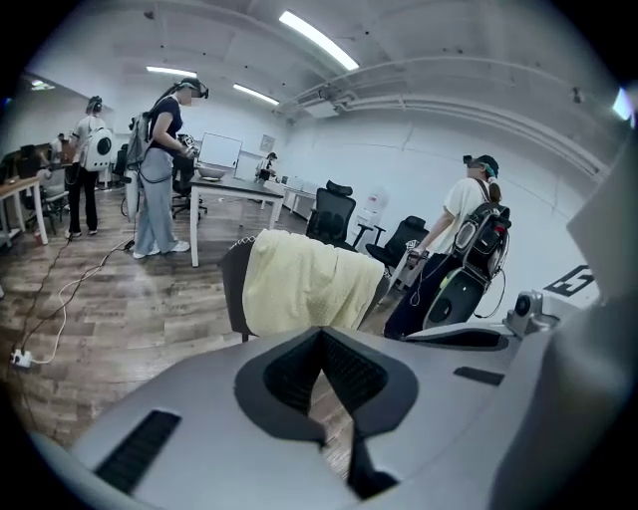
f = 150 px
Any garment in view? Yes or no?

yes

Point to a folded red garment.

not in this picture

